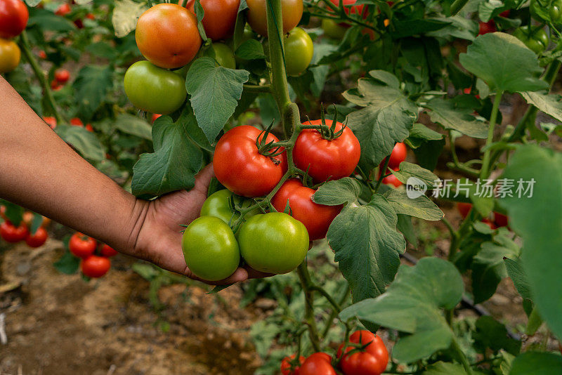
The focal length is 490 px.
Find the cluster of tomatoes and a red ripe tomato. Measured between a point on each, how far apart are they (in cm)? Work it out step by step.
Cluster of tomatoes: pixel (261, 180), depth ≈ 51.0 cm
Red ripe tomato: pixel (247, 163), depth ≈ 50.2 cm
Gap across the image ≈ 2.3 cm
Depth gap = 51.0 - 50.2 = 0.8 cm
Straight-line distance = √(gap across the image² + depth gap²) = √(2.3² + 0.8²) = 2.4 cm
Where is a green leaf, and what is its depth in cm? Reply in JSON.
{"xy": [416, 308], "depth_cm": 36.4}
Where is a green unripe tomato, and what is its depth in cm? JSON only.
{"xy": [273, 242], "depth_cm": 47.4}
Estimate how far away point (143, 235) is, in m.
0.645
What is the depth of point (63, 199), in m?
0.611
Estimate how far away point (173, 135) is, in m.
0.546
